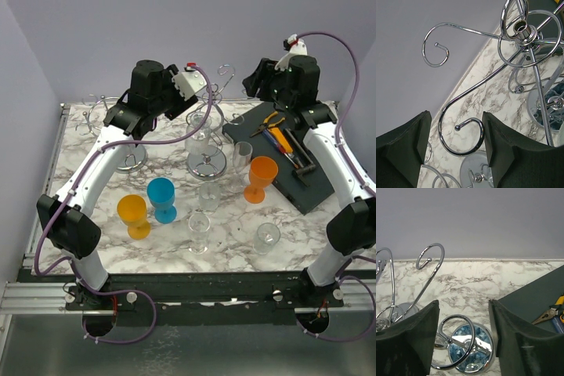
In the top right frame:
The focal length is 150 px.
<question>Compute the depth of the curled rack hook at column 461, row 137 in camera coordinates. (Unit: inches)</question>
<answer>20.9</answer>
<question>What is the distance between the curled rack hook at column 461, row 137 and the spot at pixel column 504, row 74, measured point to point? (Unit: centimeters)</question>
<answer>25.7</answer>
